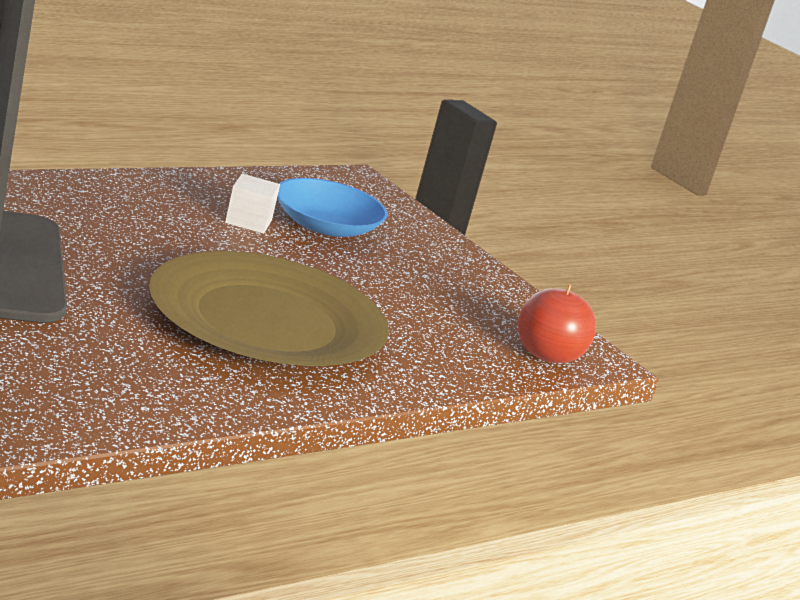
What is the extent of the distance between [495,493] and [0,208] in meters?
1.68

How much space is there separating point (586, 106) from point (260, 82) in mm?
1195

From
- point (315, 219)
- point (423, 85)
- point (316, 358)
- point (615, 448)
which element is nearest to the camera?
point (316, 358)

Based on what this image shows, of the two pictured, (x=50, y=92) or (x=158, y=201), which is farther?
(x=50, y=92)

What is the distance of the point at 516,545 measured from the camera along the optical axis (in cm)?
105.2

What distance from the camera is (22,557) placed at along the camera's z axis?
223.5 centimetres

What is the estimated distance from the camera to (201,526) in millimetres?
2414

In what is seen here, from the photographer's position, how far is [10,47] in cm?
119.0

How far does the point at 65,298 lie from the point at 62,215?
0.21 m

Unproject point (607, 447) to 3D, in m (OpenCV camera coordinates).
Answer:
(0.398, 0.283, 2.985)

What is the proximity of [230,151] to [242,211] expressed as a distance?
226.2 centimetres

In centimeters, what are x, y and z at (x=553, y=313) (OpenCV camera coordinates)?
(15.3, 1.3, 155.0)

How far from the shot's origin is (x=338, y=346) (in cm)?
148.5

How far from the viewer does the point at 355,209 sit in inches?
71.14

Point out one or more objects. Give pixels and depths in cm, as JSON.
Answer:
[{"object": "bowl", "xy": [330, 207], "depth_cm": 180.9}, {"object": "cube", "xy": [252, 203], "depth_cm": 169.7}]

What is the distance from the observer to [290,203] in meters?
1.78

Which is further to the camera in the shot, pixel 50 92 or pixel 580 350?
pixel 50 92

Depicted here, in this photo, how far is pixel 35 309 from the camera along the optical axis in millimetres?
1399
